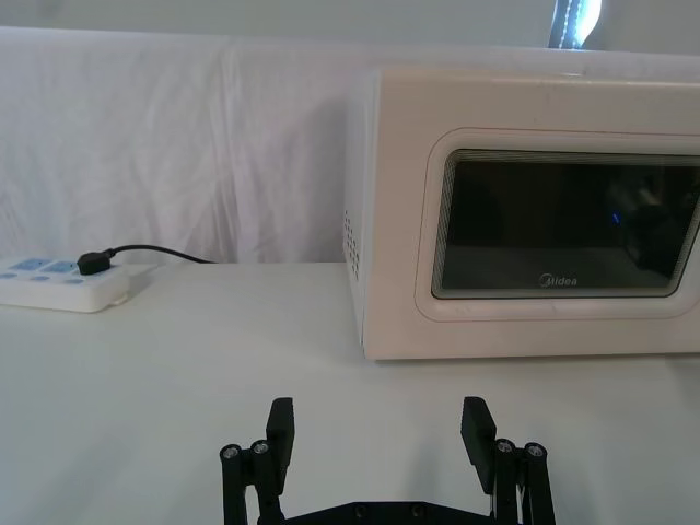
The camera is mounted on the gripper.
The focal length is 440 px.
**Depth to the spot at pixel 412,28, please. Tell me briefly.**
The distance from the camera to the spot at pixel 412,28 is 80.3 centimeters.

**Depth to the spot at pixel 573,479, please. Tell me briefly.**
The distance from the camera to the spot at pixel 573,479 is 28.3 centimeters.

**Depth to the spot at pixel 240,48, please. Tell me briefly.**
The distance from the camera to the spot at pixel 240,48 is 58.6 centimeters.

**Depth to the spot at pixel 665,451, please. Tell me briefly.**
The distance from the camera to the spot at pixel 665,451 is 31.0 centimeters.

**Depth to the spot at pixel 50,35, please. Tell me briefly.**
The distance from the camera to the spot at pixel 50,35 is 56.3 centimeters.

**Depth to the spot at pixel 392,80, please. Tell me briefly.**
The distance from the camera to the spot at pixel 392,80 is 29.4 centimeters.

